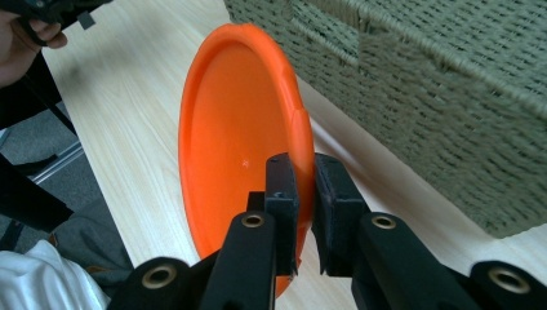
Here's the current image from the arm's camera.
Q: From this vantage point, how far off is the point at (43, 160)?
A: 1277 millimeters.
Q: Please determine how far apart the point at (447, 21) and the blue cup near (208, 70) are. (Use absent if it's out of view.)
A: absent
Q: Find any basket wall. Give the pixel, then the depth in mm. (Use absent if it's out of view.)
A: (437, 91), 163 millimeters
